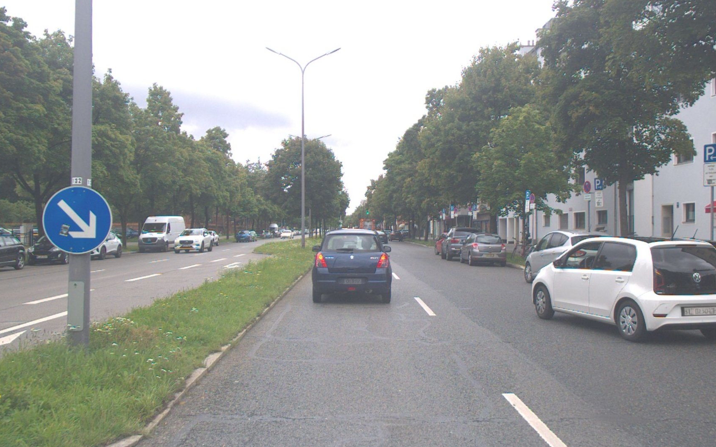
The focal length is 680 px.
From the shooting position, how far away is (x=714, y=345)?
9549mm

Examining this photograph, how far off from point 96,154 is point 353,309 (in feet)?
90.4

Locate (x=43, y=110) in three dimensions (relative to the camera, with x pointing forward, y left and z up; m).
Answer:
(30.78, 14.22, 4.87)

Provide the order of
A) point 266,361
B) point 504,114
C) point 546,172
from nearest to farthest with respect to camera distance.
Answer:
point 266,361
point 546,172
point 504,114

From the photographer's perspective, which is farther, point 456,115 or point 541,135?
point 456,115

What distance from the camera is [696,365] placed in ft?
26.7

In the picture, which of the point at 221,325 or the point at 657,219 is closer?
the point at 221,325

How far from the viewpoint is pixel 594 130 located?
19884 mm

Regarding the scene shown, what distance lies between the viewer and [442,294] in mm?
16372

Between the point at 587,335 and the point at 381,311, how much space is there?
4026 millimetres

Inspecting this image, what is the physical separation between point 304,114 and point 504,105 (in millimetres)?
11496

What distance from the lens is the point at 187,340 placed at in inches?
318

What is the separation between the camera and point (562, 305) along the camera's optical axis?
1149 centimetres

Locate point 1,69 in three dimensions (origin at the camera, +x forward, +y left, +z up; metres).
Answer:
(29.50, 15.47, 6.38)

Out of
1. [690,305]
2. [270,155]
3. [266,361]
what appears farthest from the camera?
[270,155]

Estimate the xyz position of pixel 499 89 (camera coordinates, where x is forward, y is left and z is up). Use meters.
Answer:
(38.87, -8.13, 7.33)

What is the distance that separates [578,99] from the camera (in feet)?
66.7

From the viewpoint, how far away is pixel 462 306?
552 inches

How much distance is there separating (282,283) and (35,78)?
22.8 metres

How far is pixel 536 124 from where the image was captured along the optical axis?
1469 inches

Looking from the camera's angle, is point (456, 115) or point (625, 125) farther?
point (456, 115)

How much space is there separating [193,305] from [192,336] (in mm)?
2441

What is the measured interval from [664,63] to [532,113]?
21.1 meters
